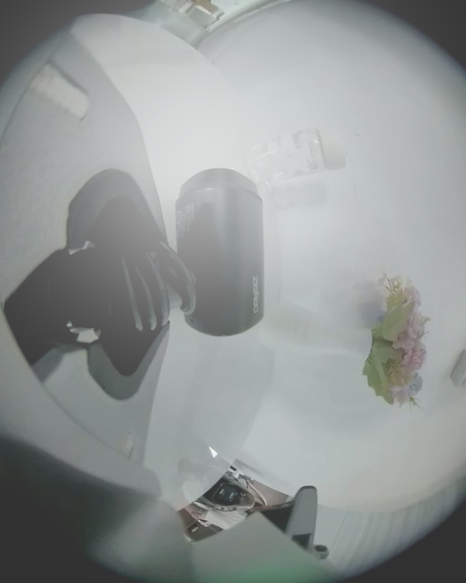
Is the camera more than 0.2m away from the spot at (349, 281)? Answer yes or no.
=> Yes.
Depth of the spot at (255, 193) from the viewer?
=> Roughly 0.099m from the viewpoint.
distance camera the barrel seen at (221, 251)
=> 0.098m.
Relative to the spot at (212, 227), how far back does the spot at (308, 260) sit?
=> 0.198m, approximately.
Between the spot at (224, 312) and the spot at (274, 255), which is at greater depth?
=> The spot at (274, 255) sits farther back.
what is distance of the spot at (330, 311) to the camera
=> Approximately 0.276m.
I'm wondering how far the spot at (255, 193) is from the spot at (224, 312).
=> About 0.102m apart.
